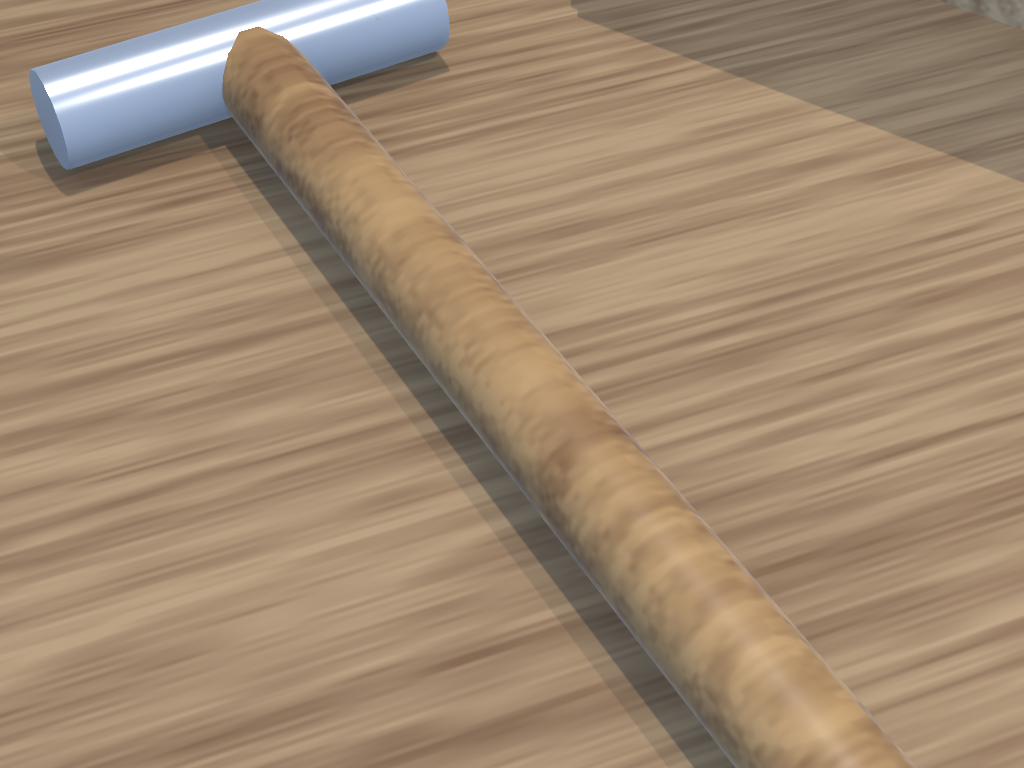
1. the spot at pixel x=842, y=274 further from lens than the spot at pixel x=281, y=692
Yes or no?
yes
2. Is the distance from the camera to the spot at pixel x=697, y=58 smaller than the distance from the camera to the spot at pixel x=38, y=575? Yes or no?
no
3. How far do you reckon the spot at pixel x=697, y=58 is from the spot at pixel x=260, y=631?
0.225m
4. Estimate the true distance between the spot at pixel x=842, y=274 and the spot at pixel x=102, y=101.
0.190m
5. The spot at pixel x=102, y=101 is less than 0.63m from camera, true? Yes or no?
yes
